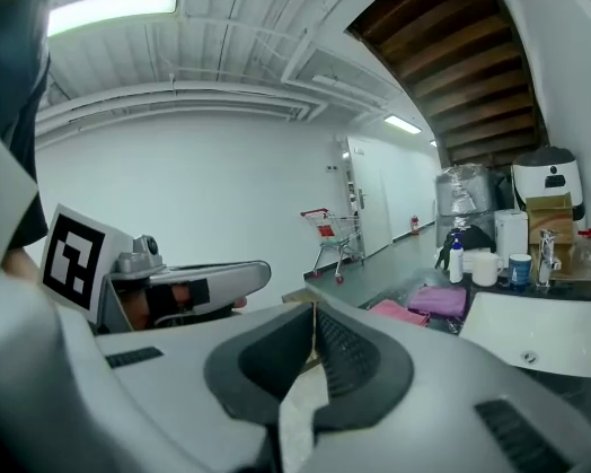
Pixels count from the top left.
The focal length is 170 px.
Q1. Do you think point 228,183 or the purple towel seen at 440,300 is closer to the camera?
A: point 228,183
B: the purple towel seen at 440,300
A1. B: the purple towel seen at 440,300

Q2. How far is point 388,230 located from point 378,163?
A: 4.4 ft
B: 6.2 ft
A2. A: 4.4 ft

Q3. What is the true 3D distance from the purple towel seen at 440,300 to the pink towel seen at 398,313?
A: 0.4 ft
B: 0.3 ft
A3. A: 0.4 ft

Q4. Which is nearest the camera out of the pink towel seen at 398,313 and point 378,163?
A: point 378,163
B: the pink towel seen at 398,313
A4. B: the pink towel seen at 398,313

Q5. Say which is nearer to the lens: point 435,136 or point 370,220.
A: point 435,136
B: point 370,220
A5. A: point 435,136

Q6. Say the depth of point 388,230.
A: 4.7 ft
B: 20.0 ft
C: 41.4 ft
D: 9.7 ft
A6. D: 9.7 ft

